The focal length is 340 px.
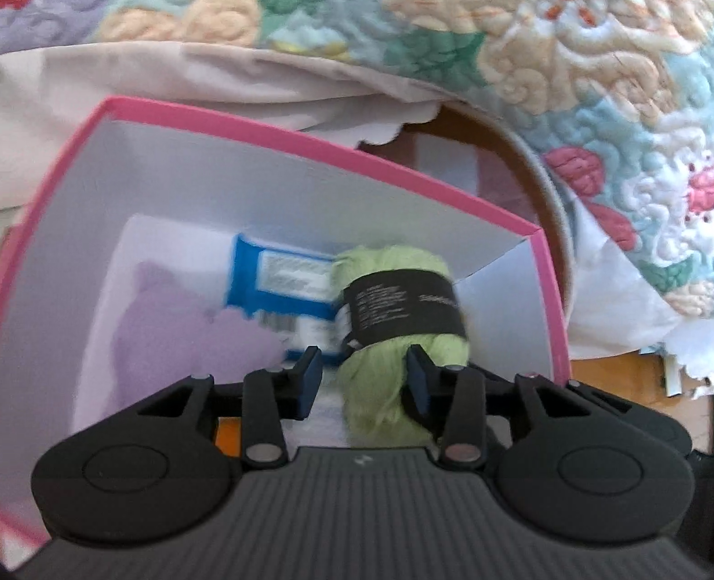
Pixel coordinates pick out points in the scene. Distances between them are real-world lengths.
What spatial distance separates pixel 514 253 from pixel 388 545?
22.2 centimetres

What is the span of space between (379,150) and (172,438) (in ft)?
0.850

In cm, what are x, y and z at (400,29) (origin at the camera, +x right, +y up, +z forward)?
(2.3, 13.8, 14.0)

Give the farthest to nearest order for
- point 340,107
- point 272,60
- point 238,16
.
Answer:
point 340,107 → point 272,60 → point 238,16

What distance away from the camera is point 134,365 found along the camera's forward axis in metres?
0.145

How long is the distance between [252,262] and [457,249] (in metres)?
0.140

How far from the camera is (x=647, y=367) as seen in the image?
46.2cm

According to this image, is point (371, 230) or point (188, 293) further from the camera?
point (371, 230)

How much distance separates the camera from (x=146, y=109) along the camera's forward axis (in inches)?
4.92

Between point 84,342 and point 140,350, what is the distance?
5.4cm

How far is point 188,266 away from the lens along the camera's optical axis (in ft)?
0.672

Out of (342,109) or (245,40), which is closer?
(245,40)

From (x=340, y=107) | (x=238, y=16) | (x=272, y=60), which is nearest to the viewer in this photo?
(x=238, y=16)

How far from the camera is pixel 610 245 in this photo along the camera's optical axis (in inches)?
7.98

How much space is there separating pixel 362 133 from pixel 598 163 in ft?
0.549

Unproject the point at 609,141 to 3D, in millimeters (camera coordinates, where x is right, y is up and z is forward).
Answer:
(145, 84, 141)

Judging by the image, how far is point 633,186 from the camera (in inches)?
6.03

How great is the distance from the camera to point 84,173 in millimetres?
118

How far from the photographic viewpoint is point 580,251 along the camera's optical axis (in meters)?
0.218

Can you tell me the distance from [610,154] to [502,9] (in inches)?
4.15

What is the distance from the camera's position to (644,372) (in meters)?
0.451

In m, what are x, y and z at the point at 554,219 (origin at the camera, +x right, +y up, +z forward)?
(0.143, 0.050, 0.212)
